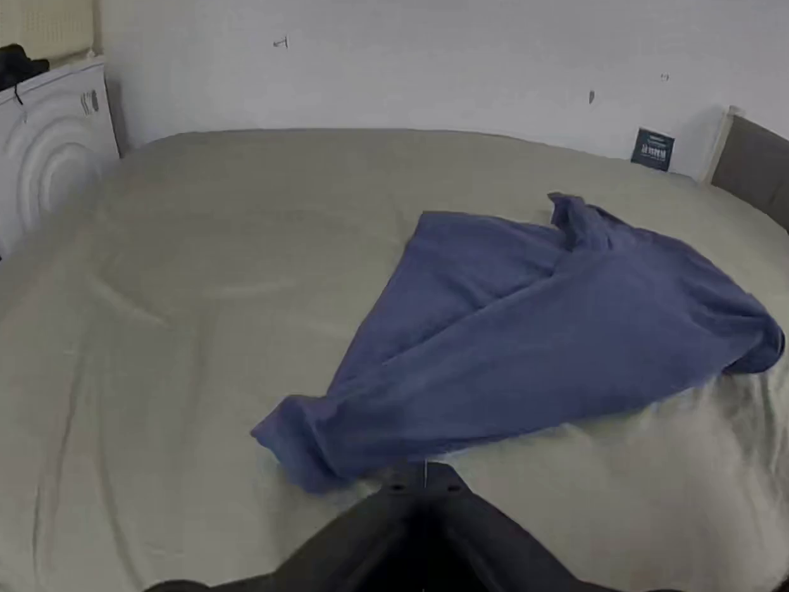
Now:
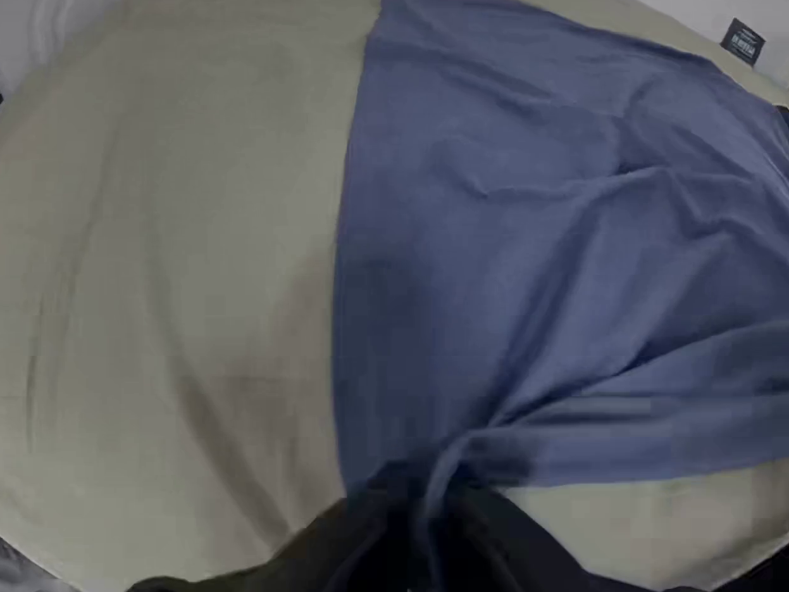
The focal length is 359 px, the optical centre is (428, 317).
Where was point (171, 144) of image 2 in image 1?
[116, 382]
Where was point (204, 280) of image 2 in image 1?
[134, 488]
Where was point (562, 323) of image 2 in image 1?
hidden
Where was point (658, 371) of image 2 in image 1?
hidden
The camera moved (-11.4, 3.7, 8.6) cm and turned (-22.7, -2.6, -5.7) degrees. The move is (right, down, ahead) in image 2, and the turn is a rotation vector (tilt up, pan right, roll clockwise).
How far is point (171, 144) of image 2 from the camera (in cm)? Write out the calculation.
In image 1: (116, 382)
Lens distortion: too large to triangulate
Depth by eye ≈ 16.6 cm
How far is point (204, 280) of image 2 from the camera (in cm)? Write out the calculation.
In image 1: (134, 488)
Lens distortion: too large to triangulate
Depth by eye ≈ 13.5 cm
